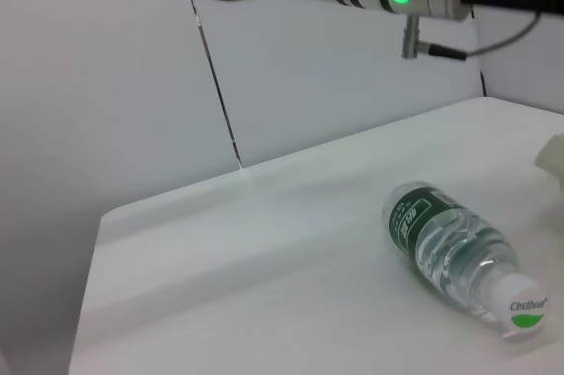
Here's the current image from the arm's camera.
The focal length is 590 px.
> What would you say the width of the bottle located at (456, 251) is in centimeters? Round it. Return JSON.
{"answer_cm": 6}
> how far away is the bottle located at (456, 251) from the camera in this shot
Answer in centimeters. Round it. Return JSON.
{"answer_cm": 40}
